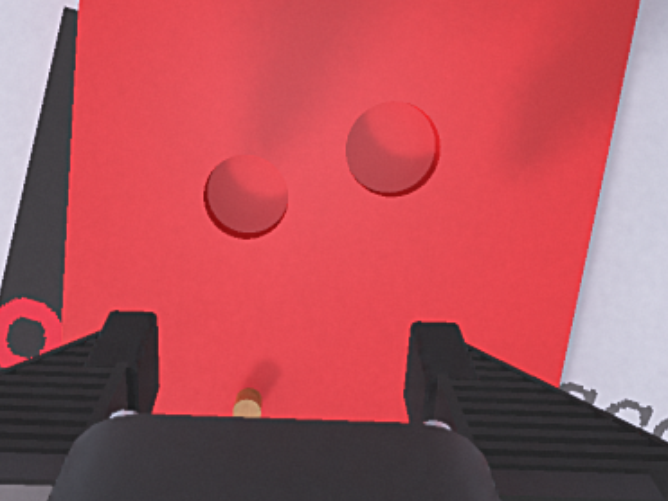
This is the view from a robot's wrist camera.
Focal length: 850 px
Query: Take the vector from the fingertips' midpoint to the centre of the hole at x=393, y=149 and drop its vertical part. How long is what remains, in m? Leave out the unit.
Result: 0.04
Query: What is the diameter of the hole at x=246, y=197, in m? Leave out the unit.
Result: 0.02
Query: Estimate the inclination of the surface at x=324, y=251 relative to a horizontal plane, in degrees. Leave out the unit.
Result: 0
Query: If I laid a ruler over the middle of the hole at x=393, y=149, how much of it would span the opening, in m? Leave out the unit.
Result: 0.02
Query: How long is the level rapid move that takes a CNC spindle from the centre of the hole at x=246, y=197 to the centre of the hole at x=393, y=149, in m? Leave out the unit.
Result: 0.03
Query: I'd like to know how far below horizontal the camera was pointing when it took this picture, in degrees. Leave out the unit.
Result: 78
